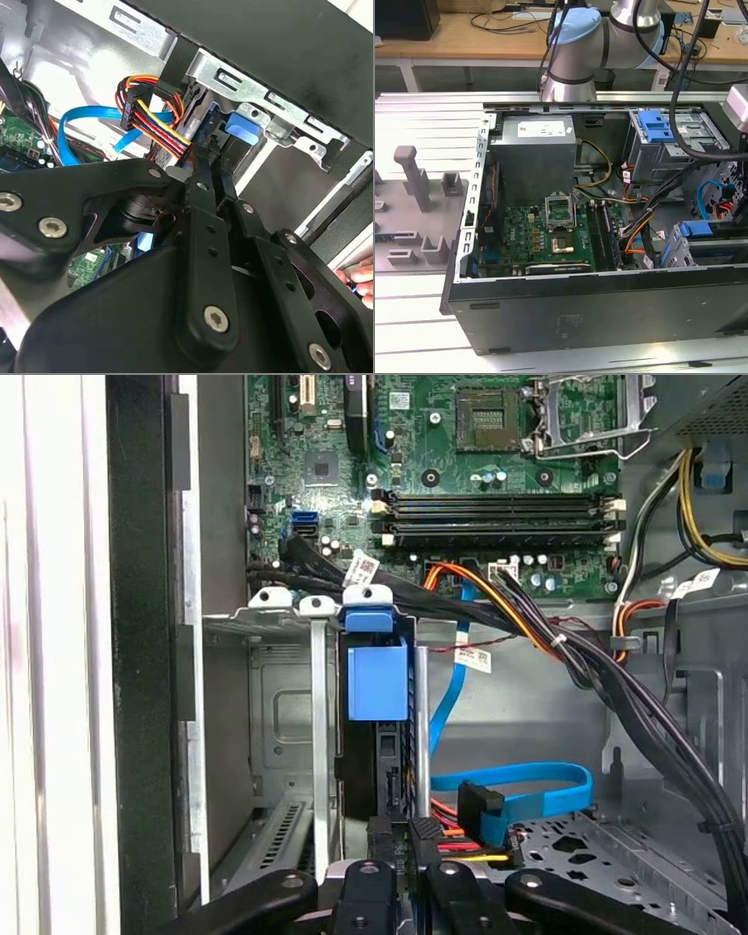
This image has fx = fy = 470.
What's the depth to the surface at (656,558)? Answer: About 313 millimeters.
does the camera sit more than 300 millimeters from the surface at (198,904)
Reply YES or NO. Answer: NO.
Report the depth value at the surface at (352,739). Answer: 170 millimeters from the camera.
Measure the surface at (198,904) to the surface at (656,558), straight line. Answer: Roughly 335 millimeters.
